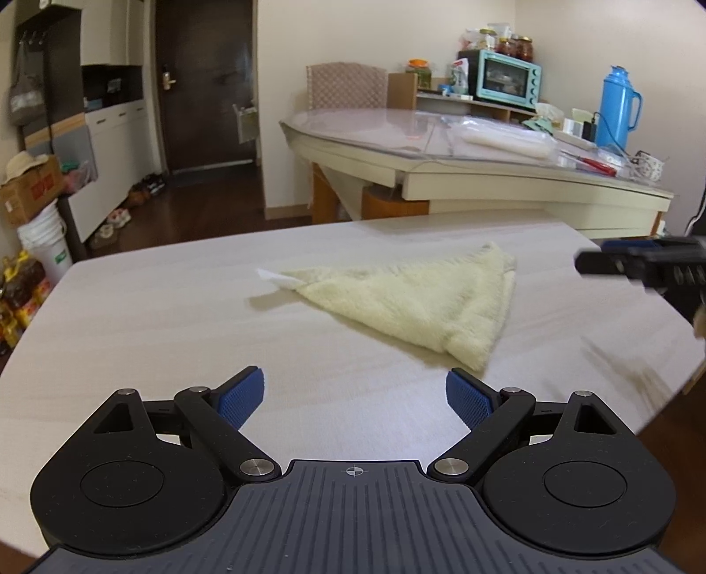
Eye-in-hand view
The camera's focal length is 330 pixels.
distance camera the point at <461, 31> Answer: 145.0 centimeters
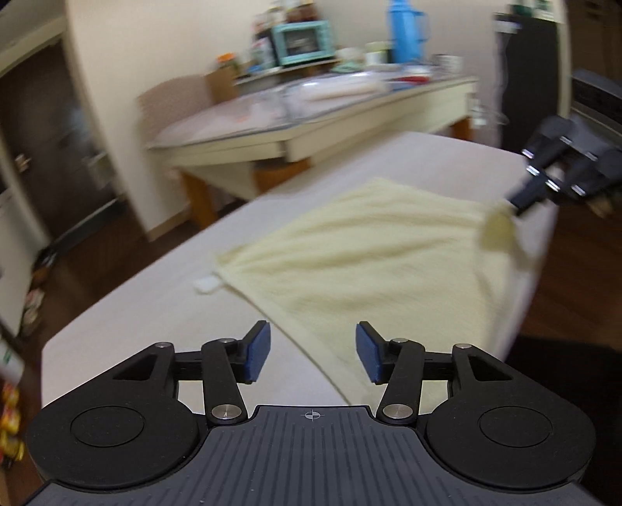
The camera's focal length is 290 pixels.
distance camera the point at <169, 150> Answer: 54.5 centimeters
